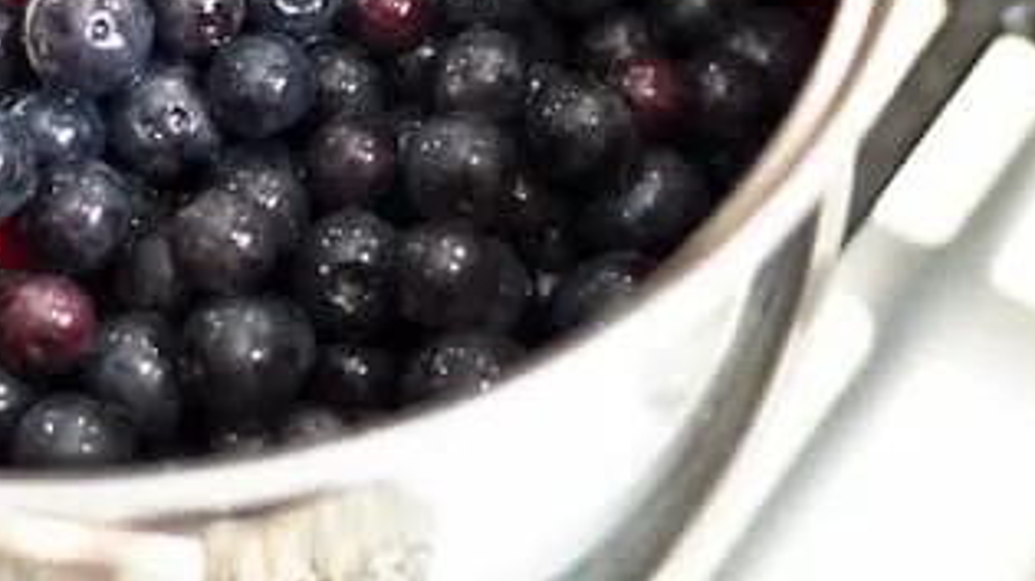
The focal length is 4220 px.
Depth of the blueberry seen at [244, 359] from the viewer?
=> 0.411 metres
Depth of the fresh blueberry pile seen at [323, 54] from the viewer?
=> 0.441 metres
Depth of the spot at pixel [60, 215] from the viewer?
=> 0.425 metres
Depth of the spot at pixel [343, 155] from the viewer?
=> 0.429 metres
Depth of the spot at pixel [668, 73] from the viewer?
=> 0.439 metres
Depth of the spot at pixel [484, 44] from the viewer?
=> 0.437 metres
